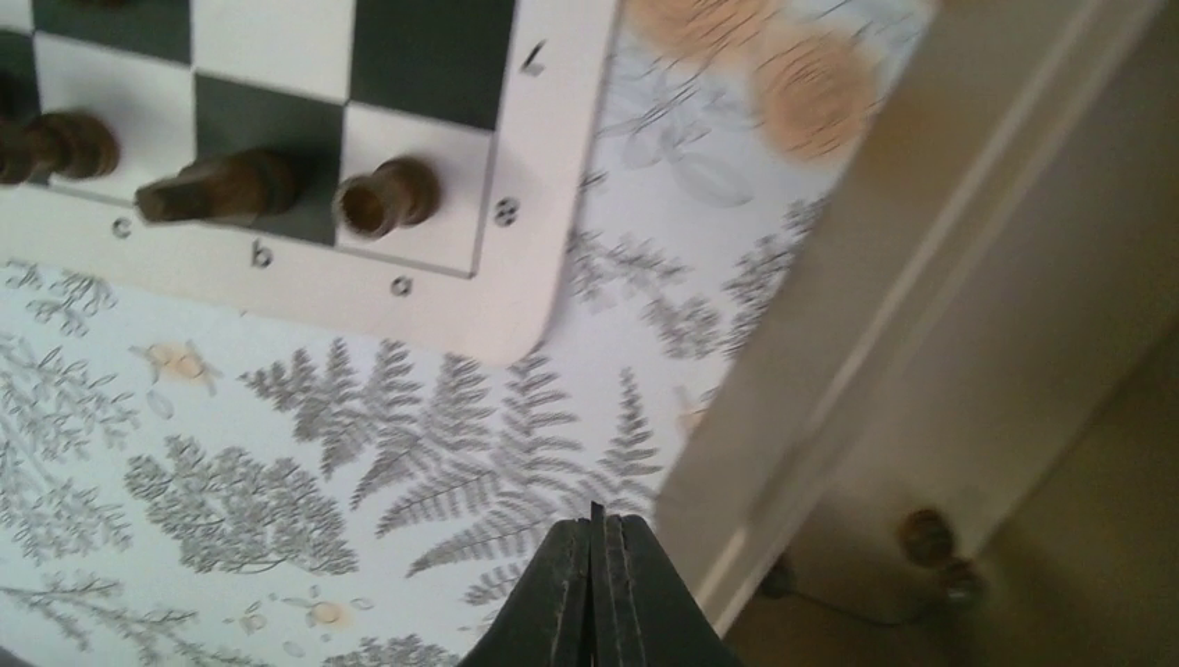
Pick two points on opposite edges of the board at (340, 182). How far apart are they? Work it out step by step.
Real span ~ 13.9 cm
Edges: (41, 182), (579, 182)
Apparent span = 579 - 41 = 538 px
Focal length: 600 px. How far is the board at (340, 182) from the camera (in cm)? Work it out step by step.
Distance = focal length * real span / apparent span = 600 * 13.9 / 538 = 15.5 cm
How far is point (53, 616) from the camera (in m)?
0.208
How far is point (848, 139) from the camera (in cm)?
14.5
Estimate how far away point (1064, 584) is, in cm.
15.8
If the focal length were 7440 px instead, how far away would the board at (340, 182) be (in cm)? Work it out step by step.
Distance = focal length * real span / apparent span = 7440 * 13.9 / 538 = 192.2 cm
